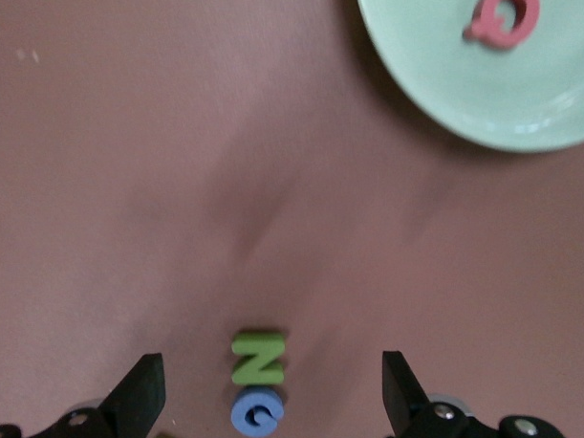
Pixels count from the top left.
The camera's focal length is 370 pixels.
Point (336,259) lies at roughly 22.2 cm from the camera.
Of point (58,137) and point (508,366), the one farther from the camera is point (508,366).
Point (256,337) appears at a camera distance of 22.4 cm.
Point (187,199) has a depth from the camera of 20.6 cm.
Point (137,306) is at a depth of 21.6 cm.
The camera sees point (191,373) at a depth of 22.8 cm.
